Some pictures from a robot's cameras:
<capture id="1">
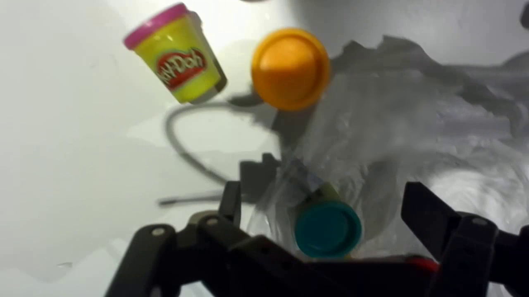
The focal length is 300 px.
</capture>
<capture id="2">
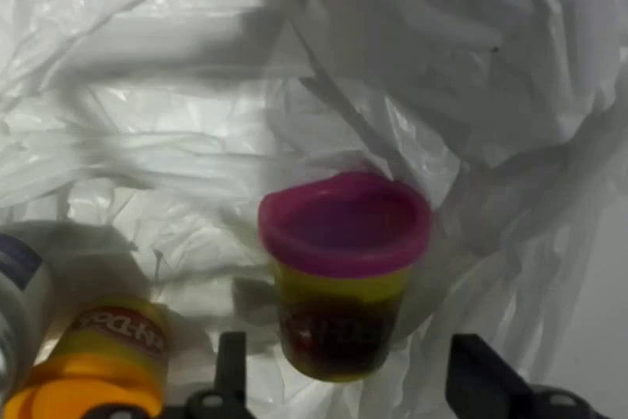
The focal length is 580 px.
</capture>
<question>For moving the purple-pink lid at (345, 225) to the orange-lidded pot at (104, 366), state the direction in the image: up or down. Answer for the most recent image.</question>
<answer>down</answer>
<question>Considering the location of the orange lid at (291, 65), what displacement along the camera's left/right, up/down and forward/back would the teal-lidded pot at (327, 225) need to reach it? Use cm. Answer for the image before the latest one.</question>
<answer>left: 3.1 cm / up: 11.3 cm / back: 3.5 cm</answer>
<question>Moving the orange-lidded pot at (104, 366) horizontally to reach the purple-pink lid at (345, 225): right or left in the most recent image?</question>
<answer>right</answer>
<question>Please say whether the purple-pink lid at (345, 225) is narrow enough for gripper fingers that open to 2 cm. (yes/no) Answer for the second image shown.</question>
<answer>no</answer>
